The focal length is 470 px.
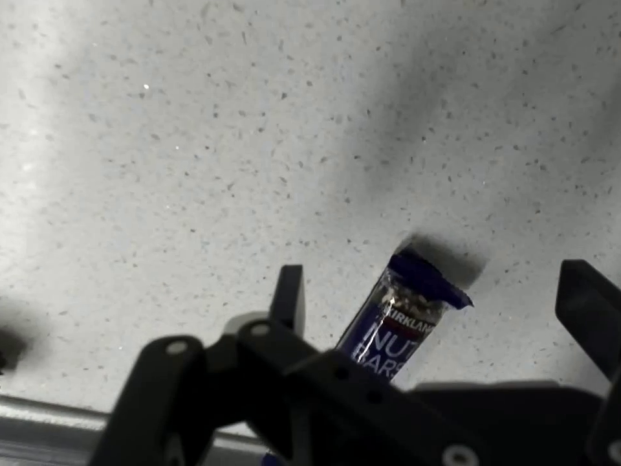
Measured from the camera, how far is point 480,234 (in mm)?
235

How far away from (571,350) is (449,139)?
6.27 inches

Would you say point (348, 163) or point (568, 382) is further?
point (568, 382)

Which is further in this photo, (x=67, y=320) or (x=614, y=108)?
(x=67, y=320)

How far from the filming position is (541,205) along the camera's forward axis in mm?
231

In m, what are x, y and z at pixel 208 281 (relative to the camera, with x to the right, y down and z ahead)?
(-0.049, 0.024, 0.235)

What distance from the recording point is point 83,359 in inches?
9.85

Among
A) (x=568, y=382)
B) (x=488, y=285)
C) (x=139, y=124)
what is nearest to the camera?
(x=139, y=124)

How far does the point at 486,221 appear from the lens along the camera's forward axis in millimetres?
232

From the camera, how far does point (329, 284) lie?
242 mm

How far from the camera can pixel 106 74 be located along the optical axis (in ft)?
0.629

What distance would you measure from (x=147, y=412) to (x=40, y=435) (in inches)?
9.00

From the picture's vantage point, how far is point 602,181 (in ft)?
0.746

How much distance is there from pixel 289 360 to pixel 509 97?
0.166m

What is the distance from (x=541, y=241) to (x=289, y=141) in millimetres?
141

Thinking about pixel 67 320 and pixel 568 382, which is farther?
pixel 568 382

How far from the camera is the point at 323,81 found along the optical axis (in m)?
0.198

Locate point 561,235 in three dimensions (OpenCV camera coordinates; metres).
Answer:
(0.132, 0.001, 0.239)

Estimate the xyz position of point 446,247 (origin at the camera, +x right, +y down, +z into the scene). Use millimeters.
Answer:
(69, 7, 237)

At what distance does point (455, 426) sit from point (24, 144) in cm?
20.1

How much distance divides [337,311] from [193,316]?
74 mm

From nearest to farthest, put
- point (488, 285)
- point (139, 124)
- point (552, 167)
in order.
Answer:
point (139, 124) → point (552, 167) → point (488, 285)

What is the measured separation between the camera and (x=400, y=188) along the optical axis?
22.1 centimetres
